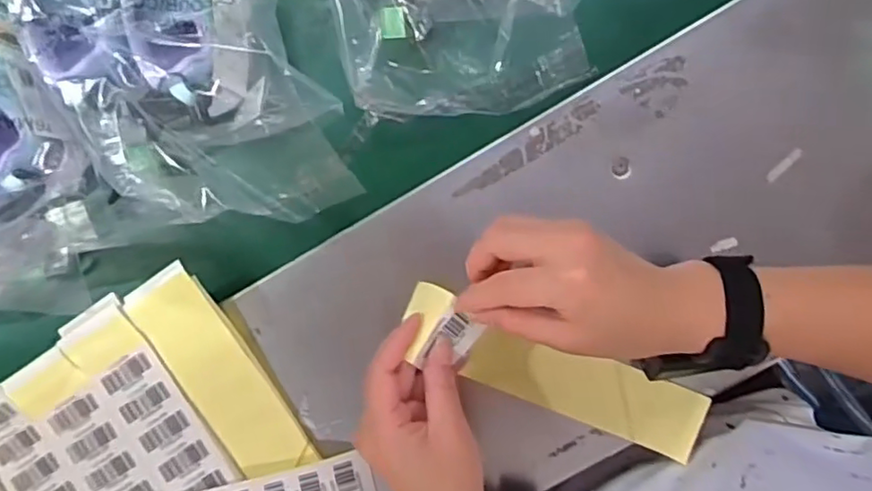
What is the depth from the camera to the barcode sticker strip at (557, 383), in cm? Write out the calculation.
Edge pixels: (403, 316), (696, 437)
Actual size across the line of sight ≈ 22.3 cm
Apparent size = √((696 − 403)² + (437 − 316)²) = 317 px
Focal length ≈ 610 px
Distance = focal length × actual size / apparent size = 610 × 22.3 / 317 = 42.9 cm
